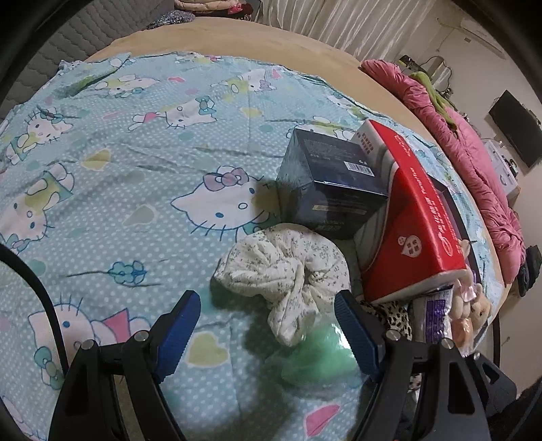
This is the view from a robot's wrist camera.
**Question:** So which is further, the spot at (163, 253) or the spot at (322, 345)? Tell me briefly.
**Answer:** That would be the spot at (163, 253).

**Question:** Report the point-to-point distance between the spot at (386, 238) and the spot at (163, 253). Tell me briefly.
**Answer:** approx 17.8 centimeters

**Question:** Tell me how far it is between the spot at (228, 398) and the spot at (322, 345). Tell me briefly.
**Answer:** It comes to 7.2 centimeters.

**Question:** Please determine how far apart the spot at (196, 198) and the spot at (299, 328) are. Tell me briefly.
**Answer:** About 13.2 centimeters apart.

